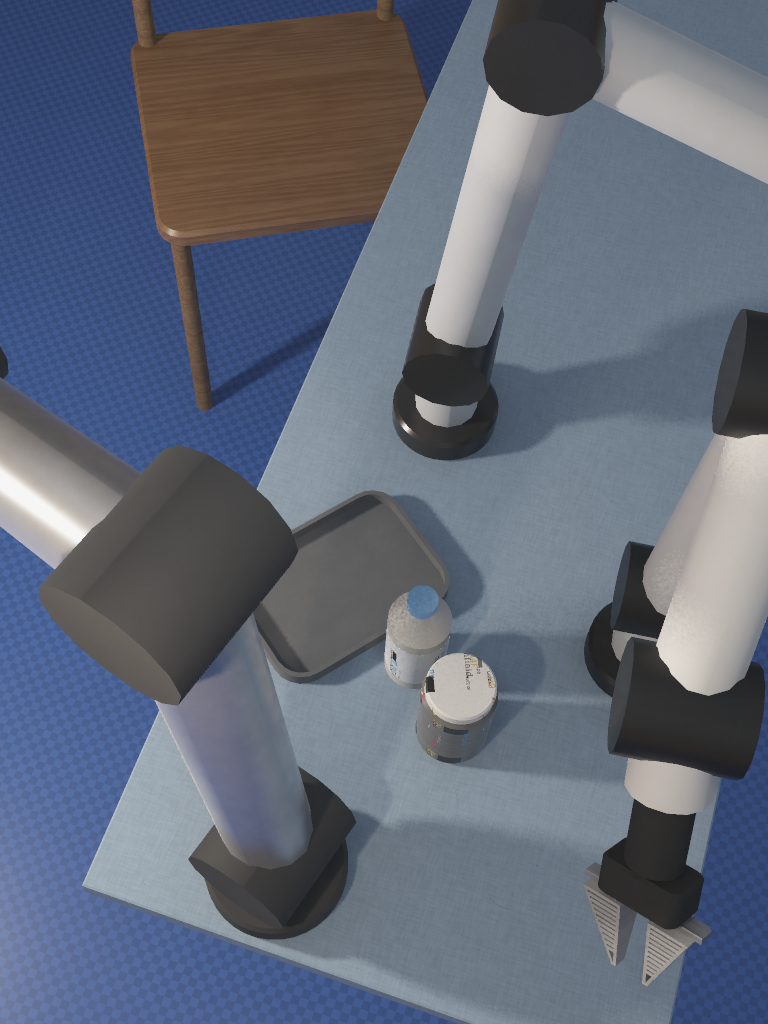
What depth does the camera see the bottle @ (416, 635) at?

1.27 m.

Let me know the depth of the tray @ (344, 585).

1.43 m.

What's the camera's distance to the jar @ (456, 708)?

1.23 m.

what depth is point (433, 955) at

1.24 m.

